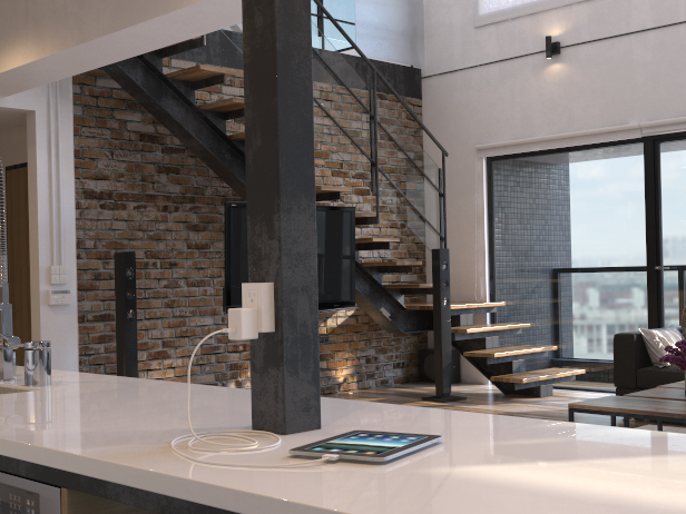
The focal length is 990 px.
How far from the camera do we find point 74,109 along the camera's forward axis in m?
6.79

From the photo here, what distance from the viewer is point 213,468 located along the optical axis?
1.58 m

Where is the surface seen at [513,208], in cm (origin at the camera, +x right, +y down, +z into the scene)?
(151, -43, 871)

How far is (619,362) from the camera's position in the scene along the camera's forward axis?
21.5 ft

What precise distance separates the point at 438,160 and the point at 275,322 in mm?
7465

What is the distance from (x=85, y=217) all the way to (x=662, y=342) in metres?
3.98

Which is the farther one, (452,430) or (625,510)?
(452,430)

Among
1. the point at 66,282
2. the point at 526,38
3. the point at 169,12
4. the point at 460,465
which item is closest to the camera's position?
the point at 460,465

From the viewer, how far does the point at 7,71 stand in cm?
565

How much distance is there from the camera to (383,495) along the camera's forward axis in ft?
4.45

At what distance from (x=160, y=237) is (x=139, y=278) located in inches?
13.9

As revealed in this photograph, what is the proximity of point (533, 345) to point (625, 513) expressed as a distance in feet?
24.2

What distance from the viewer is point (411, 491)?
4.53 feet

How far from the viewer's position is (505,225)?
8.78 meters

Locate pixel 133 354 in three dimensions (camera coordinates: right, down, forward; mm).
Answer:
(-1403, 652, 6591)

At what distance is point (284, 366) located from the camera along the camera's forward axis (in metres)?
1.90

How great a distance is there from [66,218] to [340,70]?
7.30 feet

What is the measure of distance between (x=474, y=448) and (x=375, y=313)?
6.47 m

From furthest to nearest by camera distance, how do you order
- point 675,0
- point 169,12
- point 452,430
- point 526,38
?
point 526,38
point 675,0
point 169,12
point 452,430

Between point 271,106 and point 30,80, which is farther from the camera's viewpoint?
point 30,80

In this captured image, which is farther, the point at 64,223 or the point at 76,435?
the point at 64,223

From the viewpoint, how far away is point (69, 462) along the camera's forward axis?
176cm

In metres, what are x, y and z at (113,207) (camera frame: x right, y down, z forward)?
(-1.62, -0.35, 6.98)
